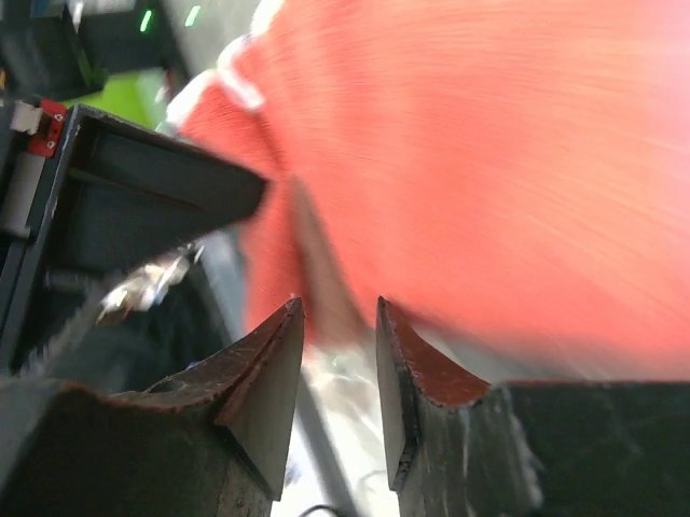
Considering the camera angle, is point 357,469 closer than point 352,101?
No

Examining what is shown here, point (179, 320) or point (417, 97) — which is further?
point (179, 320)

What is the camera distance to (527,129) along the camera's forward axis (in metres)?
0.087

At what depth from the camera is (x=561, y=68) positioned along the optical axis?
77 mm

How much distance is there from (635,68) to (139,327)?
122.2 cm

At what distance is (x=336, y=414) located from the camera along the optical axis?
322 mm

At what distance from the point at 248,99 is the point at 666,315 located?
0.163m

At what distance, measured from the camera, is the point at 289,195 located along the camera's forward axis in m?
0.181

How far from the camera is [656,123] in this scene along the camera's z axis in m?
0.066

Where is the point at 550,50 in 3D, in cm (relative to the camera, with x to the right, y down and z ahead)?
(3.6, -3.8, 7.7)

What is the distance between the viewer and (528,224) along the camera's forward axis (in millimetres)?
95

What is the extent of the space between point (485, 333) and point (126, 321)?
1.167 m

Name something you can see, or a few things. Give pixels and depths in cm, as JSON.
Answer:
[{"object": "blurred towel", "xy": [484, 162], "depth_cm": 9.9}]

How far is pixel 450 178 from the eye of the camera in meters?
0.111

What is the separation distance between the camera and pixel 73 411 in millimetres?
38

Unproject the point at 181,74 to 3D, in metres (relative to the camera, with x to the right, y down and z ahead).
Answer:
(-0.163, -0.172, 0.399)

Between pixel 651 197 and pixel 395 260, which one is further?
pixel 395 260
